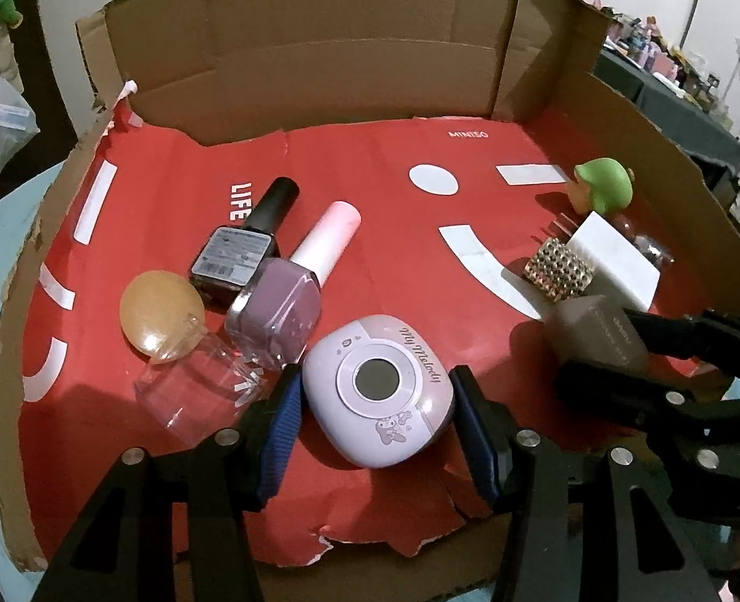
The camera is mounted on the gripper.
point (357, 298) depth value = 147 millimeters
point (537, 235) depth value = 179 millimeters
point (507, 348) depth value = 138 millimeters
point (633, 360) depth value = 104 millimeters
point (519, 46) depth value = 183 millimeters
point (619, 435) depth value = 108 millimeters
